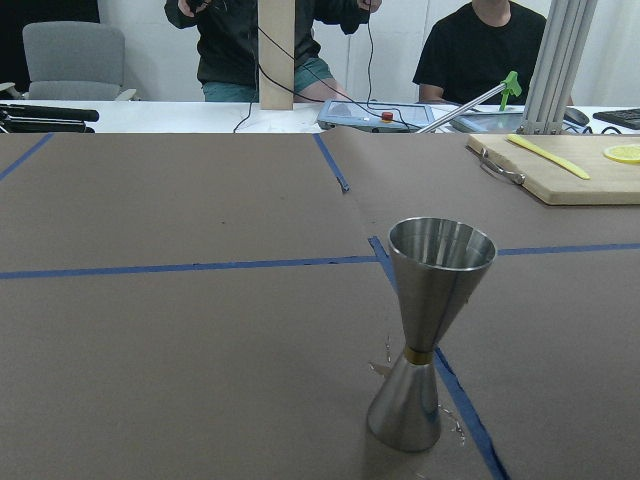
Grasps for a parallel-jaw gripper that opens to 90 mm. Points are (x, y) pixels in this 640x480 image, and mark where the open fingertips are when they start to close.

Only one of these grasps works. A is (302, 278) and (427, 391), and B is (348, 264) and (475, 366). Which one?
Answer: B

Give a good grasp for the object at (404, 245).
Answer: [[359, 279], [507, 311]]

